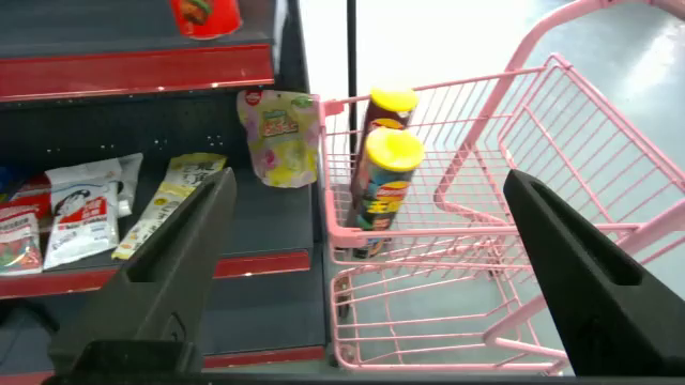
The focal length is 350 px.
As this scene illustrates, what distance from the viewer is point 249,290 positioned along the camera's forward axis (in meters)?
1.02

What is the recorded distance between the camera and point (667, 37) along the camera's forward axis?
2.43m

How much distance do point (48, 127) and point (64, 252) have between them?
294 mm

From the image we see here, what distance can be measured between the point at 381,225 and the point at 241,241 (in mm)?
325

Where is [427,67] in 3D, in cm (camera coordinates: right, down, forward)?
(55.0, -78.2, 216.3)

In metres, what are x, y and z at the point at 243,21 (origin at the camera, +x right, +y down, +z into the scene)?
(-0.103, -0.187, 0.378)

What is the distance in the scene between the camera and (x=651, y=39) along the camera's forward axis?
2.42m

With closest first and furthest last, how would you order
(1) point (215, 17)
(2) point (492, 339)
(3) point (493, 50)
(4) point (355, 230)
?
(1) point (215, 17), (4) point (355, 230), (2) point (492, 339), (3) point (493, 50)

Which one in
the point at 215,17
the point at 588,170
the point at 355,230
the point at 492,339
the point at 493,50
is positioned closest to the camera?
the point at 215,17

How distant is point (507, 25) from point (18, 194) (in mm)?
2946

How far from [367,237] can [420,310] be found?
30.17 inches

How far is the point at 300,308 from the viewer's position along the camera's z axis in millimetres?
988

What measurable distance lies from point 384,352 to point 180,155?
0.78 meters

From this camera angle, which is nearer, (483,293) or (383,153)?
(383,153)

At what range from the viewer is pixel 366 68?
7.083ft

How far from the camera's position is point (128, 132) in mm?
782

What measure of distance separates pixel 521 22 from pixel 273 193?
268.8 cm

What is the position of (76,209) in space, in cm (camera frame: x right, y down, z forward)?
(-52.4, 3.0, 70.0)

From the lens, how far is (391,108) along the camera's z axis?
484 millimetres

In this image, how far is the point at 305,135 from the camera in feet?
2.34

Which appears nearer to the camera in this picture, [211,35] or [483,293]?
[211,35]

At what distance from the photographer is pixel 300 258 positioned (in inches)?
26.79
